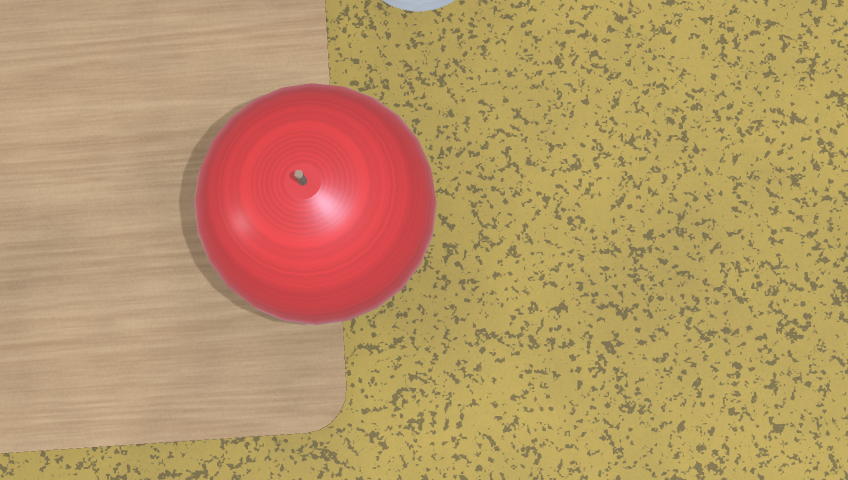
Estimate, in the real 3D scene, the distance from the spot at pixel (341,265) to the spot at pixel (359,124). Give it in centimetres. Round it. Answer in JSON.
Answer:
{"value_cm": 4}
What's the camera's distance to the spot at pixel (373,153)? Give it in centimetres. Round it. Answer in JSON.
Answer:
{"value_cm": 53}
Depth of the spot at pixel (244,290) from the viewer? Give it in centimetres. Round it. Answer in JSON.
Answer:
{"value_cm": 54}
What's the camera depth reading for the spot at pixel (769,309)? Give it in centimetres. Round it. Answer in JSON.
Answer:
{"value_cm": 58}
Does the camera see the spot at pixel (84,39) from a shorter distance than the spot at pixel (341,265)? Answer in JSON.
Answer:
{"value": false}
